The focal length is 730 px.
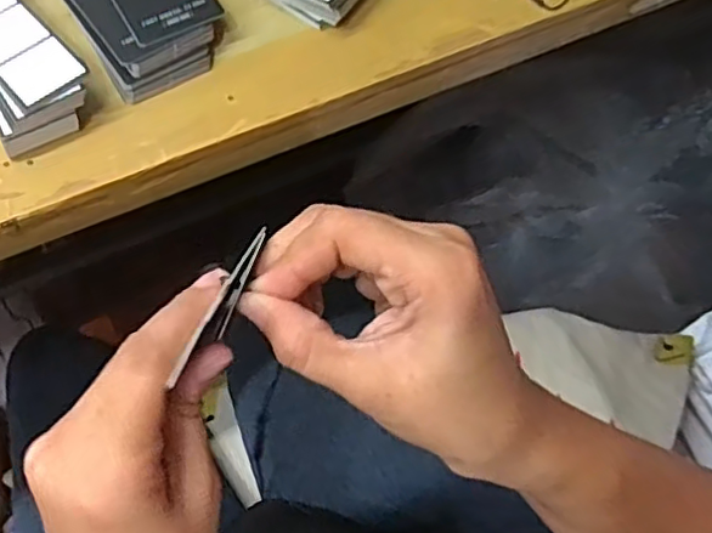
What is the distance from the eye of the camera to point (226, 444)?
0.566 meters

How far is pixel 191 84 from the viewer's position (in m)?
0.373

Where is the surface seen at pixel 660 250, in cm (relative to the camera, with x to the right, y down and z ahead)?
(34.3, -2.1, 92.2)

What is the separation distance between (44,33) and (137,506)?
26.1 centimetres

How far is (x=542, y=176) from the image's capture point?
40.41 inches

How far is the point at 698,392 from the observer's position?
0.713 m

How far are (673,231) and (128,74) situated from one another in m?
0.763

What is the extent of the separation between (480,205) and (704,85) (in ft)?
0.927

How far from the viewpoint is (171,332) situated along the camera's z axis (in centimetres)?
20.6

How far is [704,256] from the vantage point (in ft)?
3.151

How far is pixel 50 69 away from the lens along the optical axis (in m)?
0.337

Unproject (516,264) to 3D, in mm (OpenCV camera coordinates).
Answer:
(198, -5, 989)

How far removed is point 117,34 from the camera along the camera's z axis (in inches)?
14.22

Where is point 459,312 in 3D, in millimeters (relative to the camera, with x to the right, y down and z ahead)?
(28, 13, 222)

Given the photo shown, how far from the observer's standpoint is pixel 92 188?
33.9 centimetres

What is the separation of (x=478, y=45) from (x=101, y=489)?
0.309 meters
